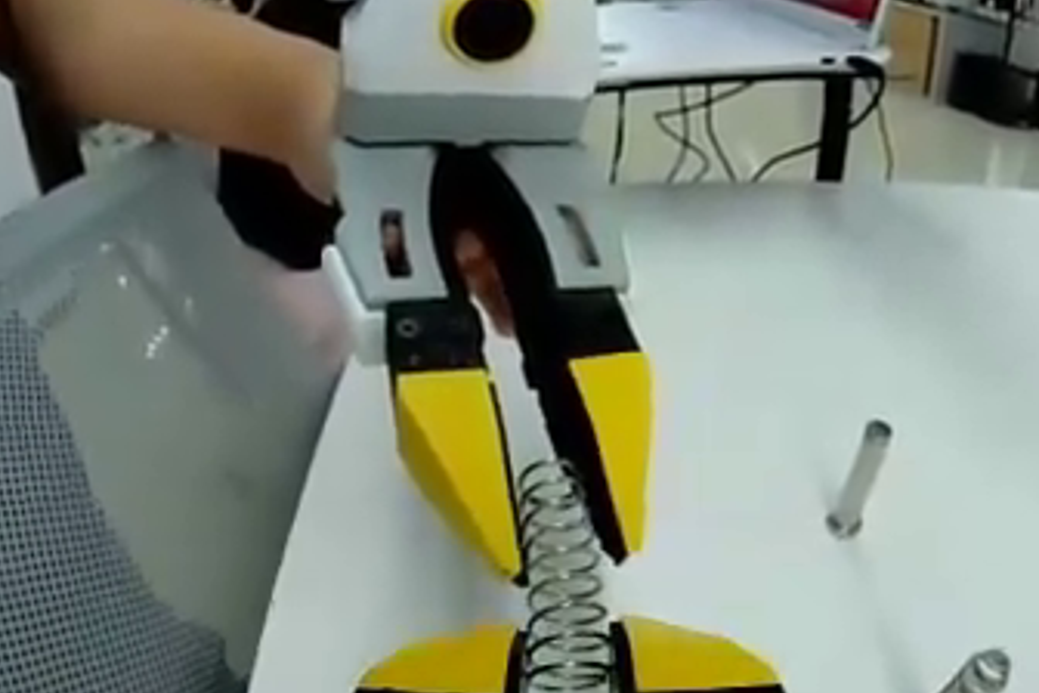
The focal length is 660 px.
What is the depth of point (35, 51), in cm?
24.4
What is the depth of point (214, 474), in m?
0.268
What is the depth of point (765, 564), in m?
0.251
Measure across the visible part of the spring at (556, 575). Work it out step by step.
True size ~ 1.6 cm
Edge pixels: (526, 577), (601, 574)
Size in pixels = sqrt((601 - 526)**2 + (577 - 574)**2) = 75 px
